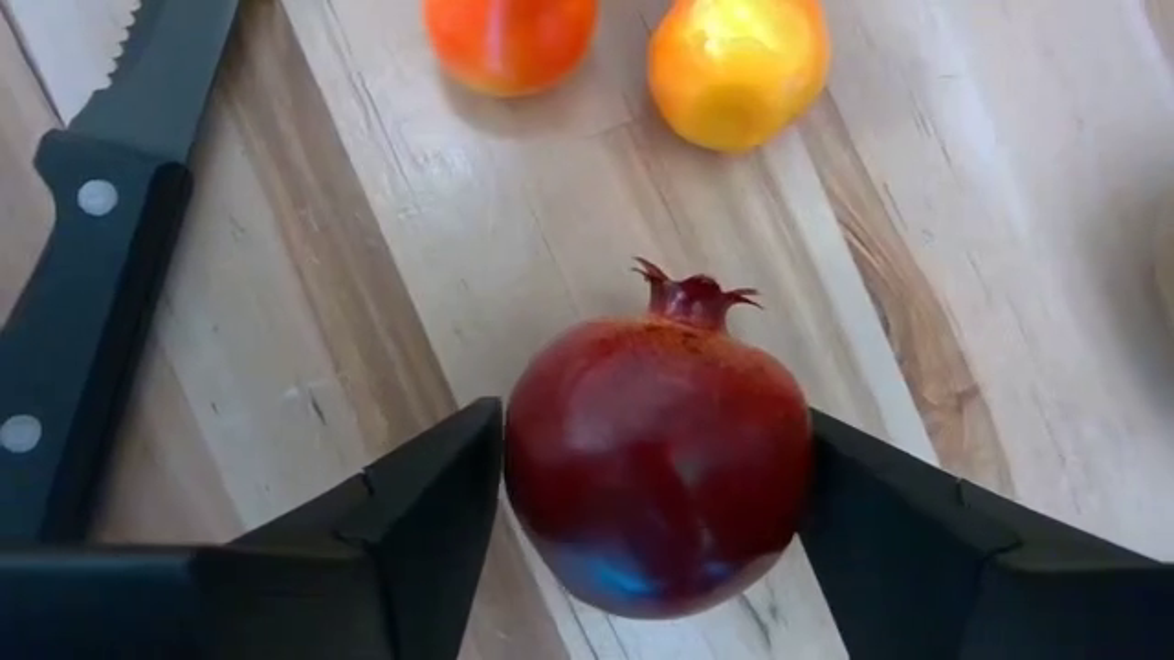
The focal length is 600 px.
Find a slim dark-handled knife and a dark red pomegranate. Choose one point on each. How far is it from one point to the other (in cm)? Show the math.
Slim dark-handled knife: pixel (83, 239), depth ≈ 9.8 cm
Dark red pomegranate: pixel (655, 440), depth ≈ 7.9 cm
Gap in the image plane ≈ 9.8 cm
Depth gap = 9.8 − 7.9 = 1.9 cm
Total distance = √(gap in the image plane² + depth gap²) = √(9.8² + 1.9²) = 10.0 cm
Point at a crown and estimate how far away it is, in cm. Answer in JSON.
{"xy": [694, 292], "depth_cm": 9.7}
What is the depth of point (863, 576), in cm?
7.8
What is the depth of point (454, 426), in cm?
9.1
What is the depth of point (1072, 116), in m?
0.139
